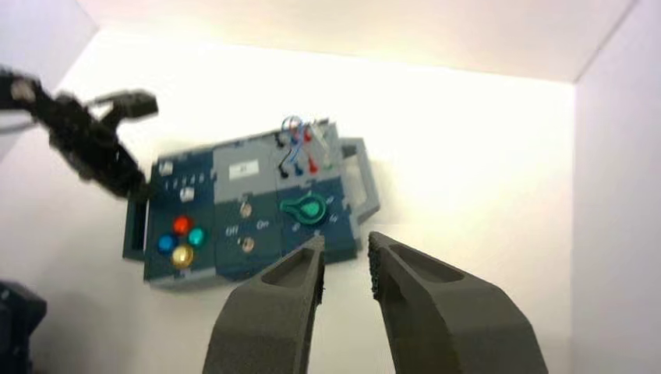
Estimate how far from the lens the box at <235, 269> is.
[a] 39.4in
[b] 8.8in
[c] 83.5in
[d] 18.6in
d
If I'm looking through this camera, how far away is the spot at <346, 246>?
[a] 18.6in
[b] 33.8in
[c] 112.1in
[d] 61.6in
a
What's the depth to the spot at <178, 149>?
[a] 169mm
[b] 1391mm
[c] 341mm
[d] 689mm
d
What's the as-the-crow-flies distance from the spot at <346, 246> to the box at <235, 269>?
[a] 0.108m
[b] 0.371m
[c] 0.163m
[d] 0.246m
c
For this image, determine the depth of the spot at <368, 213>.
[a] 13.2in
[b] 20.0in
b
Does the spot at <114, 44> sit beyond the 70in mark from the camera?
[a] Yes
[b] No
b
